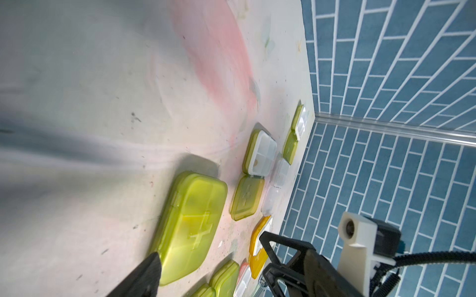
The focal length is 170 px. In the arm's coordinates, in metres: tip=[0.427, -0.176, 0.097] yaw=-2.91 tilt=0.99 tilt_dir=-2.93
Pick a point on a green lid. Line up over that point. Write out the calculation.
Green lid: pixel (189, 221)
Where the gripper would land: (149, 199)
Offset right in the picture ≈ 0.019 m
Offset up in the picture ≈ -0.028 m
Picture right, in the arm's axes = (cos(yaw), sin(yaw)) = (cos(-2.91), sin(-2.91)) = (-0.973, -0.230)
Picture up, in the arm's axes = (-sin(yaw), cos(yaw)) = (0.230, -0.973)
Move = offset right · picture right + offset up · picture up = 0.019 · (-0.973, -0.230) + (-0.028) · (0.230, -0.973) = (-0.025, 0.023) m
Goal = tip + move = (0.427, -0.176) + (-0.025, 0.023) = (0.402, -0.153) m
Distance to move = √((-0.025)² + 0.023²) = 0.034 m
Already lined up (within 0.02 m)? 0.034 ≥ 0.02, so no
